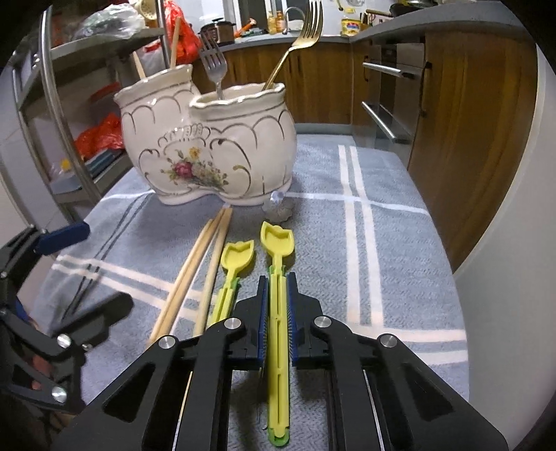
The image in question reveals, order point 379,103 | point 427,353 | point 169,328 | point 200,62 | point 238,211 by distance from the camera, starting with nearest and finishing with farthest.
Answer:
point 427,353
point 169,328
point 238,211
point 379,103
point 200,62

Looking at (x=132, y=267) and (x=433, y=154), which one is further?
(x=433, y=154)

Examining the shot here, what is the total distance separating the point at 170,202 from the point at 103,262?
0.099 m

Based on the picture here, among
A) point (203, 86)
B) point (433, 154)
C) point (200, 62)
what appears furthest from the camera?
point (203, 86)

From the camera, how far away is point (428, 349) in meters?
0.088

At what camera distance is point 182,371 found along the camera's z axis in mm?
61

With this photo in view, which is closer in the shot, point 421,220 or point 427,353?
point 427,353

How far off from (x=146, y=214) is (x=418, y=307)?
0.262 meters

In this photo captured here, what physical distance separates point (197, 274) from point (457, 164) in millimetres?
447

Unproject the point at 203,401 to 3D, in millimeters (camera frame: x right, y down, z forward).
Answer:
(-20, 47, 41)

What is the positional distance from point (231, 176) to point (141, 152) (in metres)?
0.089

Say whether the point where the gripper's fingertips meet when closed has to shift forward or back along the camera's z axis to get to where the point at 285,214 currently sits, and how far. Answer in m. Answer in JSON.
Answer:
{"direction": "forward", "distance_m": 0.047}

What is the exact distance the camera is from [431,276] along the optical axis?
122 mm

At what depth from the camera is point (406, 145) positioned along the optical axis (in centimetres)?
52.5

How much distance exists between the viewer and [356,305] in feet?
0.388

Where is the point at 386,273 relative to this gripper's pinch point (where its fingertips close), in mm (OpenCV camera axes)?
(72, -6, 1)

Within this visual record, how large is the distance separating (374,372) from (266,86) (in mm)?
209

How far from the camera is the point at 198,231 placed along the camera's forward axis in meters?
0.177

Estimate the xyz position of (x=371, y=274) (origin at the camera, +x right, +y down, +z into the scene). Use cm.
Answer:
(6.2, 3.0, 13.2)

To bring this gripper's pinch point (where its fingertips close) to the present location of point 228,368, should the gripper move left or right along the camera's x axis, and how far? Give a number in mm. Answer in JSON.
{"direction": "left", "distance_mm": 18}

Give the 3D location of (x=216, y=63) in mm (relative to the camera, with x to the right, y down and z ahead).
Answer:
(-61, -163, 156)

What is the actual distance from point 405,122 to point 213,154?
24.51 inches

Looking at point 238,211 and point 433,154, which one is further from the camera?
point 433,154

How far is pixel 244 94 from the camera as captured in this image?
0.571ft

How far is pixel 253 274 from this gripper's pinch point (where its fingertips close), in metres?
0.023

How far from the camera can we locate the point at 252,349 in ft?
0.223

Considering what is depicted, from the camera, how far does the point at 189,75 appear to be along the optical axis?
14.3 centimetres
